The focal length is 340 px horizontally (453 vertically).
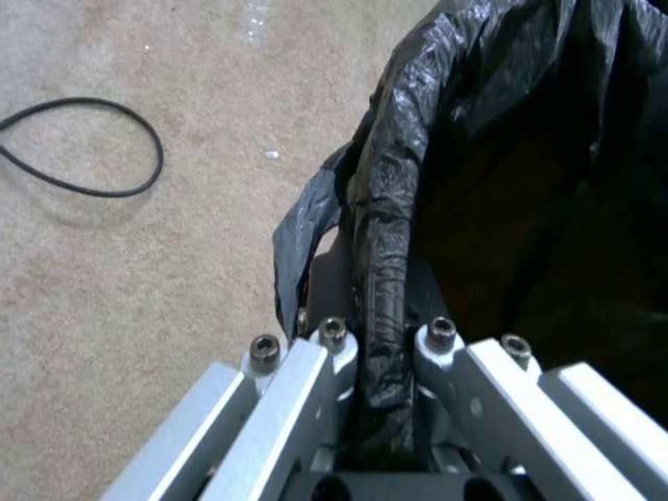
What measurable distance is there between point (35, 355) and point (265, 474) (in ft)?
1.470

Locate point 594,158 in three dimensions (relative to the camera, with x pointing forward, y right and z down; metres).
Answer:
(0.167, 0.129, -0.034)

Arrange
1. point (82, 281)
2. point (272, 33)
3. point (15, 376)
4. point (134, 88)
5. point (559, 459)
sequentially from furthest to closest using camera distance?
1. point (272, 33)
2. point (134, 88)
3. point (82, 281)
4. point (15, 376)
5. point (559, 459)

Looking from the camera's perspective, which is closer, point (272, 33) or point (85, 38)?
point (85, 38)

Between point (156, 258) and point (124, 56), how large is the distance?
0.303m

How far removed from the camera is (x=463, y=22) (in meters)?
0.127

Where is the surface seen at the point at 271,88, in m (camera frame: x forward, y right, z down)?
(0.659, -0.123, -0.237)

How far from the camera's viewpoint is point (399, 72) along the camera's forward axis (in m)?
0.117

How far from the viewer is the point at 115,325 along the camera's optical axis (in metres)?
0.410

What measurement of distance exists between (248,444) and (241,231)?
18.54 inches

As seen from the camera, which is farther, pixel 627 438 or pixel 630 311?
pixel 630 311

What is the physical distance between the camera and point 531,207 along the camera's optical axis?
187mm

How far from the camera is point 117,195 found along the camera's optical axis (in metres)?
0.469

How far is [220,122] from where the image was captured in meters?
0.586

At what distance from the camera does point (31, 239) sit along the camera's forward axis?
41.5 cm

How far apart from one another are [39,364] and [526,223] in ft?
1.577

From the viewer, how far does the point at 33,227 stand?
420 mm

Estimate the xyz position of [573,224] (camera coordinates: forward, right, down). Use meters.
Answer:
(0.185, 0.131, -0.011)

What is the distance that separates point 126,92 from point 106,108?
0.128 ft

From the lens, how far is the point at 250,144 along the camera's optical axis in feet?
1.934

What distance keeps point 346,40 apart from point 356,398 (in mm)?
818

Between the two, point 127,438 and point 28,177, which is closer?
point 127,438

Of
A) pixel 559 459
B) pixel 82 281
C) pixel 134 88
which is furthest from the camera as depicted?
pixel 134 88
